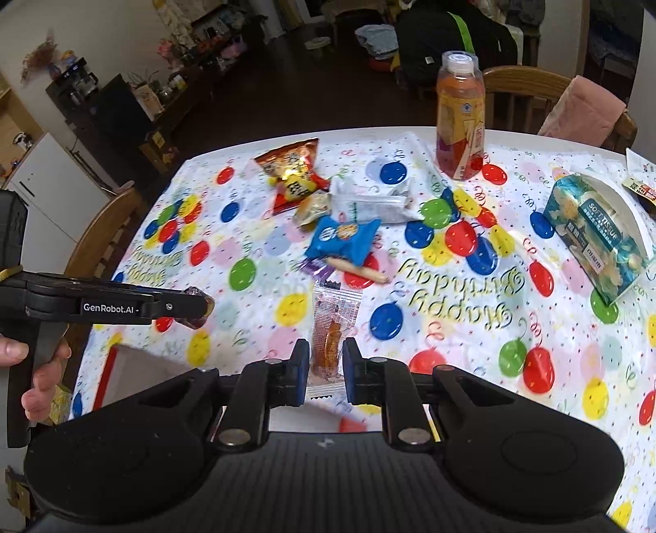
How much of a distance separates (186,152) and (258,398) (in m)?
2.569

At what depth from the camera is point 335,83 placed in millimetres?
2114

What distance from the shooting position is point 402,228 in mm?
393

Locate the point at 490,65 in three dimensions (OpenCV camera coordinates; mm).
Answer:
(913, -1147, 1218)

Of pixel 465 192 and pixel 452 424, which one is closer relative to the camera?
pixel 452 424

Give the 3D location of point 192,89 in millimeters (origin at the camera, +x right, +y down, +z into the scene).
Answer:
(-1280, -1776, 2387)

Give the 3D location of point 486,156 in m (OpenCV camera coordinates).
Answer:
(0.257, -0.186, 0.416)

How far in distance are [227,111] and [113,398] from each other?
8.843ft

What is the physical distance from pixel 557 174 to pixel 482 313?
0.944 feet

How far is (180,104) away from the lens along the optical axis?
7.459ft

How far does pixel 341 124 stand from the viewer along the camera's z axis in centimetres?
176.9

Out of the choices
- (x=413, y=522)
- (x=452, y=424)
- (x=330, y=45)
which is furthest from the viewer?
(x=330, y=45)

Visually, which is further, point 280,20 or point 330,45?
point 280,20

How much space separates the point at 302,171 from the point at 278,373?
0.381 metres

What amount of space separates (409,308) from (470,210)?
15.9 centimetres

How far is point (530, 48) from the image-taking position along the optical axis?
1108mm

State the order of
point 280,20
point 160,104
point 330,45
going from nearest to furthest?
point 160,104, point 330,45, point 280,20

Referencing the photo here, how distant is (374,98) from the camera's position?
6.064 feet

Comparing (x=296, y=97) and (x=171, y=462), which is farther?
(x=296, y=97)

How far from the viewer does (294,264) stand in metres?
0.409

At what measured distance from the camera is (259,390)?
0.247 feet

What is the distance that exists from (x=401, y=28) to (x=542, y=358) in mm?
1778

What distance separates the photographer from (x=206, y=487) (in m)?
0.040
